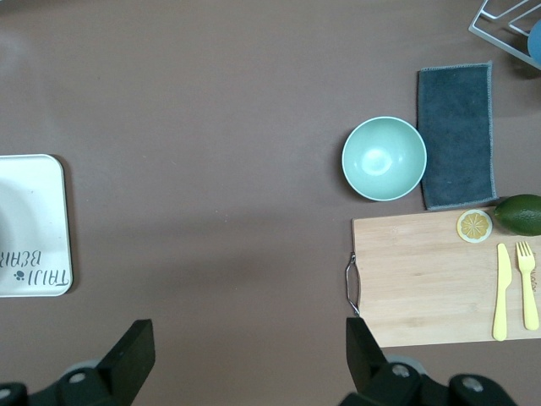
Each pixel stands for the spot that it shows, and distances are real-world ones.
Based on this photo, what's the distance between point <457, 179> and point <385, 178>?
approximately 12.6 cm
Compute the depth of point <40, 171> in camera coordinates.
approximately 59.3 cm
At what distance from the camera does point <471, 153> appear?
approximately 55.5 cm
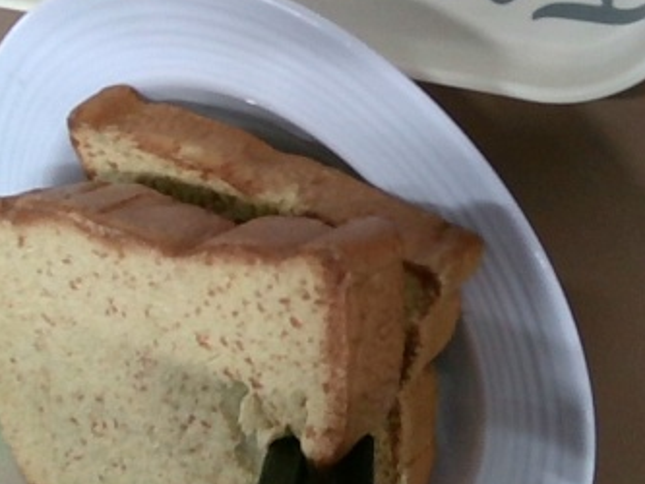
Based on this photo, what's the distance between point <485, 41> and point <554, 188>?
approximately 4.1 cm
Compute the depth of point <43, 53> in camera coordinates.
approximately 21.1 cm
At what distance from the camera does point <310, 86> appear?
approximately 17.0 cm
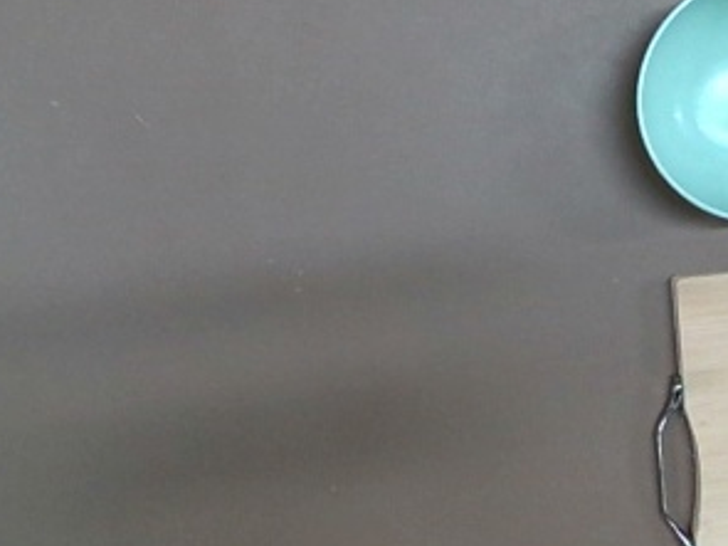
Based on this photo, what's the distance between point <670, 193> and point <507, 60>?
approximately 12.4 cm
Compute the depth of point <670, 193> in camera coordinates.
approximately 54.9 cm
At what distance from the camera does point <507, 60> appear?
approximately 55.3 cm
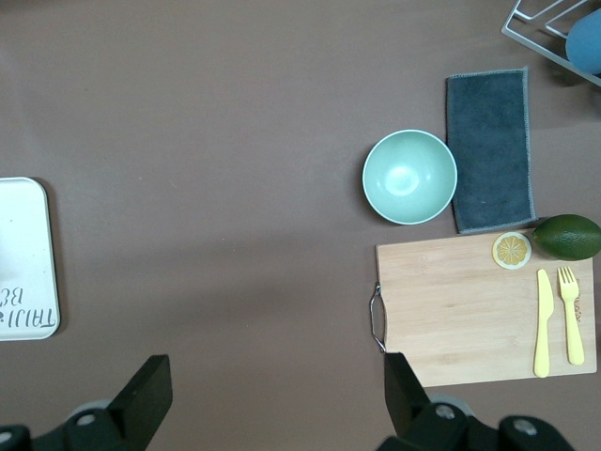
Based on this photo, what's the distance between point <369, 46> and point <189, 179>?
approximately 34.4 cm
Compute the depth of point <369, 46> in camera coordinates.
approximately 54.6 cm
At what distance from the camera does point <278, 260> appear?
approximately 57.8 cm
